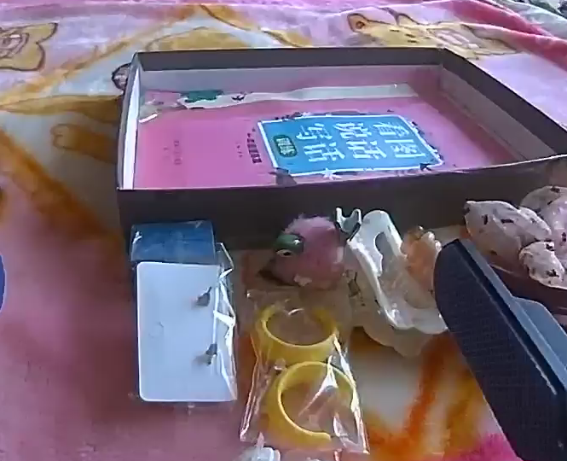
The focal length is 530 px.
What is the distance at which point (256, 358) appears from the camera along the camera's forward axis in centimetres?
22.9

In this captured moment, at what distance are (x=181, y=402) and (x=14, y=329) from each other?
86 mm

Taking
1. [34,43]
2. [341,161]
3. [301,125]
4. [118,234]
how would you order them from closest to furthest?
[118,234], [341,161], [301,125], [34,43]

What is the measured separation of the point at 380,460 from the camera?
0.197 meters

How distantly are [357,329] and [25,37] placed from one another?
1.720 feet

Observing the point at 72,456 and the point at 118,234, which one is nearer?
the point at 72,456

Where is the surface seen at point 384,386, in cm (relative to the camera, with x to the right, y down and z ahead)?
(4.6, 7.1, 22.7)

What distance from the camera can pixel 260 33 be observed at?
601 mm

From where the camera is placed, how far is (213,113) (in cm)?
41.4

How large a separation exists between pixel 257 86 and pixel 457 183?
0.764ft

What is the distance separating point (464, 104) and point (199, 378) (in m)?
0.364

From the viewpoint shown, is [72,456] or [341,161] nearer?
[72,456]

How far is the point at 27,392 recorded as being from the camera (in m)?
0.197

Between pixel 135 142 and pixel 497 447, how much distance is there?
304 mm

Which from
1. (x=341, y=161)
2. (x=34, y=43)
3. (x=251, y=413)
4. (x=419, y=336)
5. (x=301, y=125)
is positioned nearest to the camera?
(x=251, y=413)

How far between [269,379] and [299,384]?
12 millimetres

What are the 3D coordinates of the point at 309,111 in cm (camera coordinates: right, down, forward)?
(2.2, -9.7, 42.7)

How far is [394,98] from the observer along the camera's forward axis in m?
0.462

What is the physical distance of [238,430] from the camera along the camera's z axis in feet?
0.662

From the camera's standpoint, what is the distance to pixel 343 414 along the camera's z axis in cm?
20.5

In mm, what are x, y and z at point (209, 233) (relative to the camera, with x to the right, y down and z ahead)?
(-36, 2, 254)

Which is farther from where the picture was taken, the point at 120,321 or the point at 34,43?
the point at 34,43

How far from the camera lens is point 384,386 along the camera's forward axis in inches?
8.95
